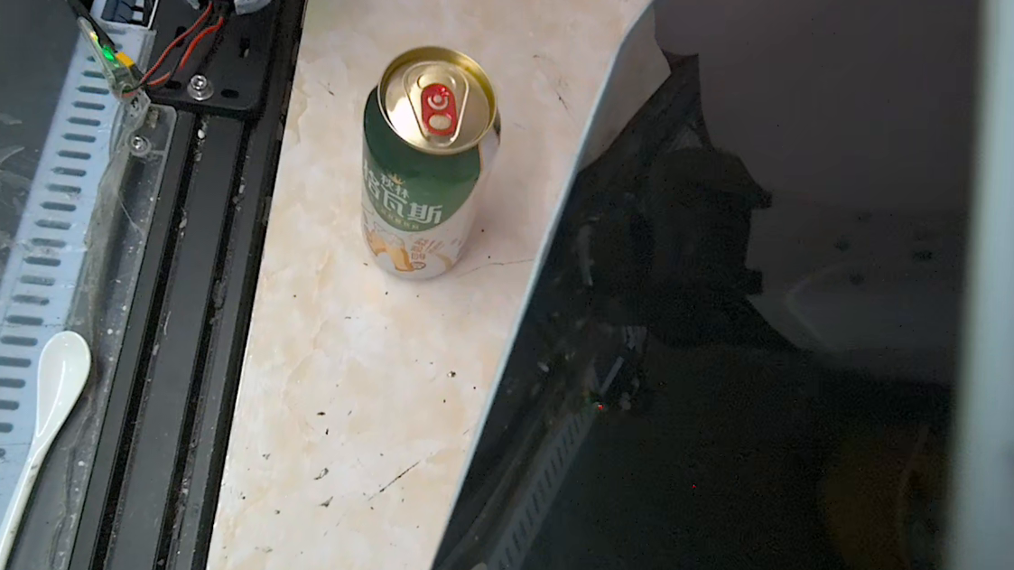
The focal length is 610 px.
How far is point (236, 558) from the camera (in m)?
0.31
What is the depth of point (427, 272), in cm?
35.8
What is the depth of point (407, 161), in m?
0.27
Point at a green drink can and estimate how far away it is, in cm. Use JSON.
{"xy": [430, 170], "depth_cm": 27.4}
